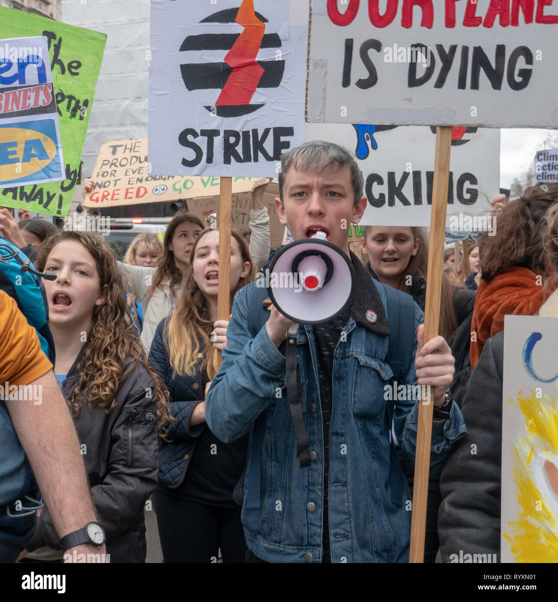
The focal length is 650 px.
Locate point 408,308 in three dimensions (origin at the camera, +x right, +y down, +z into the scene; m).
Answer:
(0.40, 0.02, 2.00)

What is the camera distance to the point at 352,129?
12.5 feet

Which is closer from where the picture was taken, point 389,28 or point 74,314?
point 389,28

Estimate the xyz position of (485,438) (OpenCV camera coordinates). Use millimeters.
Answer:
(528, 351, 1659)

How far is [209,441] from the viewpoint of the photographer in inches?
114

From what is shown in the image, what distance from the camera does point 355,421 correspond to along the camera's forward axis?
1.82 m

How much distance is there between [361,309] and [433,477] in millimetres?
845

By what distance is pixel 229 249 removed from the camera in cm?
264

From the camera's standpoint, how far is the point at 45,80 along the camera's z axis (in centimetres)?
360

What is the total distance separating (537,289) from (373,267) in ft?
4.69

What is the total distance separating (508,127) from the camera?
2020 mm

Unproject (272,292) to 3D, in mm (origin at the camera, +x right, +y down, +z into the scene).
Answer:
(-18, -23, 1665)

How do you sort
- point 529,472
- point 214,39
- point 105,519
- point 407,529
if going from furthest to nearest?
point 214,39 → point 105,519 → point 407,529 → point 529,472

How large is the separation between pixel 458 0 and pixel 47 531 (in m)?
2.18

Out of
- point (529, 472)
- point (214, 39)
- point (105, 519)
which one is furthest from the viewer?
point (214, 39)

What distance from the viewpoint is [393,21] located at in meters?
2.02

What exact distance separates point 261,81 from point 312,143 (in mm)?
821

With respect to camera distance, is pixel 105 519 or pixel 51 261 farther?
pixel 51 261

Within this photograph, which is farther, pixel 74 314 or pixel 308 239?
pixel 74 314

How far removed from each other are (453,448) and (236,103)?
65.2 inches

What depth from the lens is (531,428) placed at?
1499 millimetres

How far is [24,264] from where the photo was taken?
60.3 inches

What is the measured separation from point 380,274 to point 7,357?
2.55 metres
